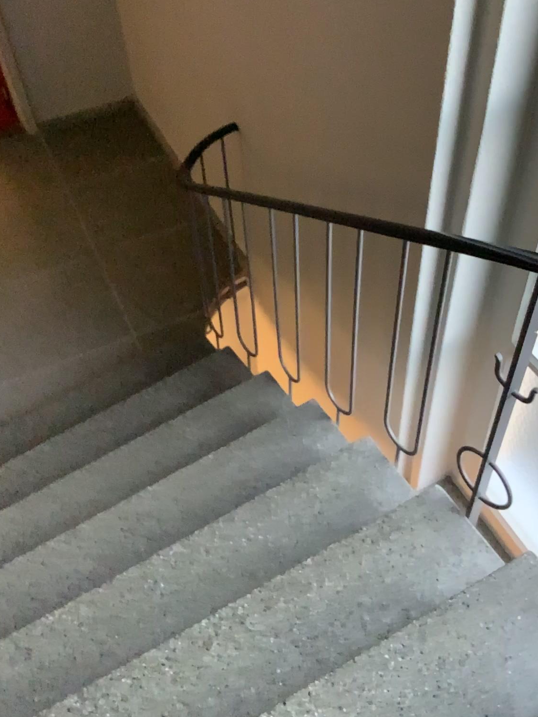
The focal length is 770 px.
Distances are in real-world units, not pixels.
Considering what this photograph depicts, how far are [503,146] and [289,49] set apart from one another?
927mm

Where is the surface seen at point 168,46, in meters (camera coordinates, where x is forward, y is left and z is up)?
(3.85, 0.52, 1.60)

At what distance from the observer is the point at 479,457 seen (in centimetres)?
200

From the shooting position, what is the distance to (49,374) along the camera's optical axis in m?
3.64

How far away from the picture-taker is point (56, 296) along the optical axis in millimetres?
4018

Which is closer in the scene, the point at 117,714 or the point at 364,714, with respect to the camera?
the point at 364,714

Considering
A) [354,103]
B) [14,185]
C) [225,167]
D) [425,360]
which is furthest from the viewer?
[14,185]

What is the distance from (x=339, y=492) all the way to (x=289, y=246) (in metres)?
0.93

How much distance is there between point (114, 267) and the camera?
163 inches

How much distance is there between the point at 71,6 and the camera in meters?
4.49

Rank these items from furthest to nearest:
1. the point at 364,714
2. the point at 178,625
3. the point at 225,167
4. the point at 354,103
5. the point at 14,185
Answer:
the point at 14,185, the point at 225,167, the point at 354,103, the point at 178,625, the point at 364,714

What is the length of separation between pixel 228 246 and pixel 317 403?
0.72 m

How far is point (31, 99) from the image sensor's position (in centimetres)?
478

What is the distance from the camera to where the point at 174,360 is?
357cm

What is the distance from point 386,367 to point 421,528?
0.78m

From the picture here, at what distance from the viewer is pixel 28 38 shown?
451cm

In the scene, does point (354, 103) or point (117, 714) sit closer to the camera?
point (117, 714)

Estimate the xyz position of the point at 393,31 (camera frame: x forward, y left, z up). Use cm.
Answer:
(190, -32, 83)

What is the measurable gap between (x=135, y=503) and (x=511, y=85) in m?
1.69

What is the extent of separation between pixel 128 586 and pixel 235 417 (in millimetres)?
849

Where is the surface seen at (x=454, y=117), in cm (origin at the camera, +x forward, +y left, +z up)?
(185, -45, 59)

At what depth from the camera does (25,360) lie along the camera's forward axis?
3.73 m

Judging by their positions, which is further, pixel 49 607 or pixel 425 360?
pixel 425 360
